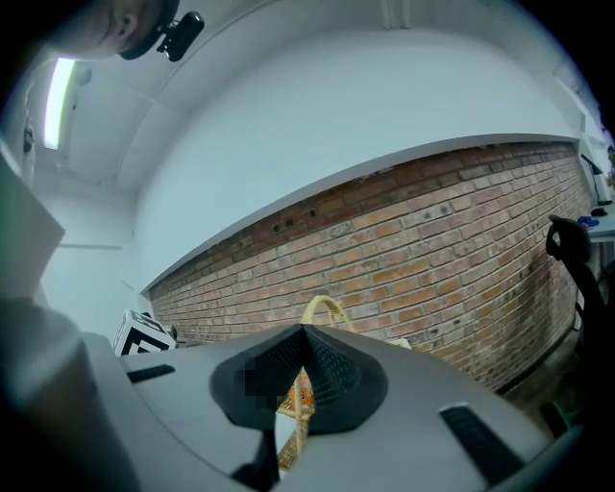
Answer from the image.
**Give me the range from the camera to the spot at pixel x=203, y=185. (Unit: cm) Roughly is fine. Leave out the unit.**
72

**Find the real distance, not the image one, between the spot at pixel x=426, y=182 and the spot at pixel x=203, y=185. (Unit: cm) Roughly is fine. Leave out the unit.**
114

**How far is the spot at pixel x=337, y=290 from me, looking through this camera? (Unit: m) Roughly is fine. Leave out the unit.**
0.59

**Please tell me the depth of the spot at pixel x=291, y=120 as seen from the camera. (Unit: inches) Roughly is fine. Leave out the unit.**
21

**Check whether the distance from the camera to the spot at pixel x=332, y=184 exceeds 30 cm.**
Yes

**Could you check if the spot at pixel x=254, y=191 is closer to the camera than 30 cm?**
No

